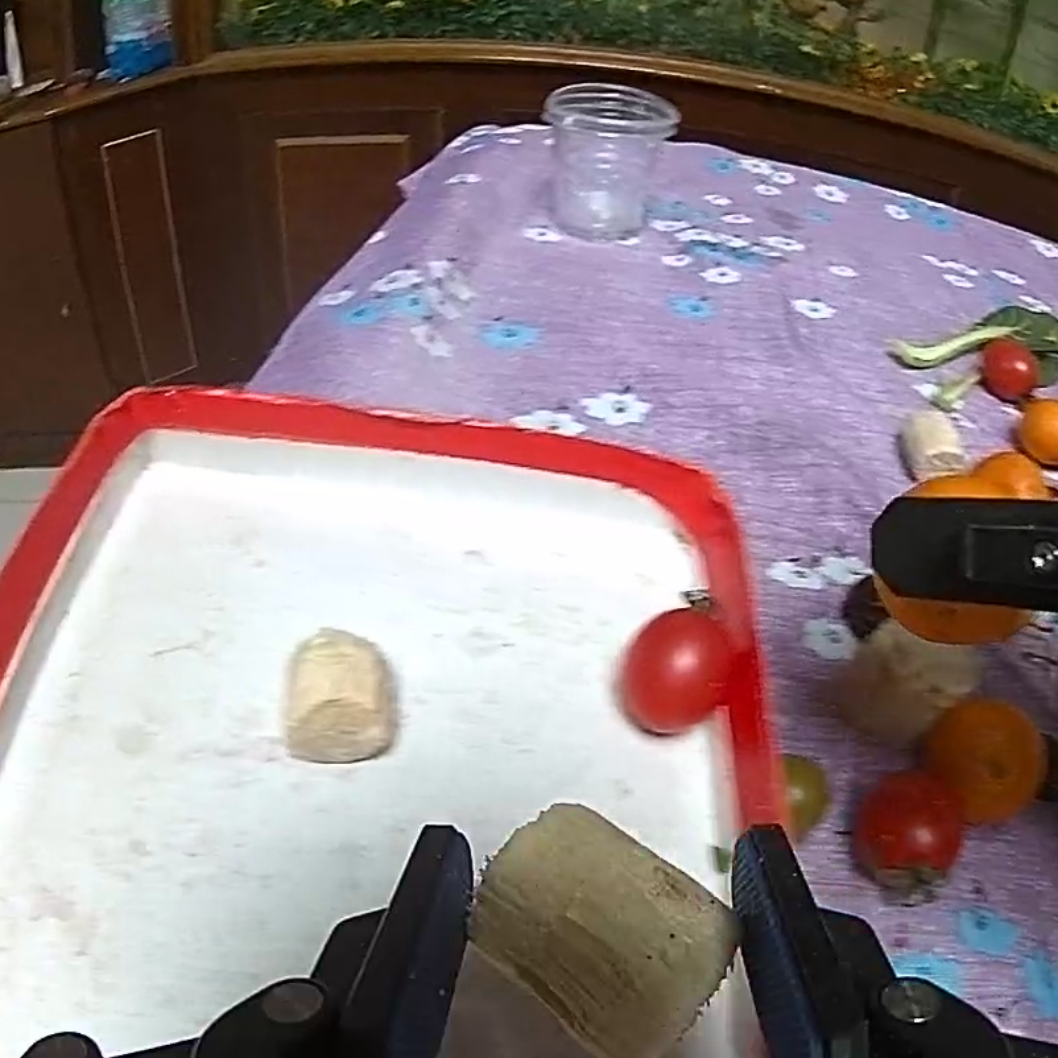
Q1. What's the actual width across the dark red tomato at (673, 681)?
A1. 2.8 centimeters

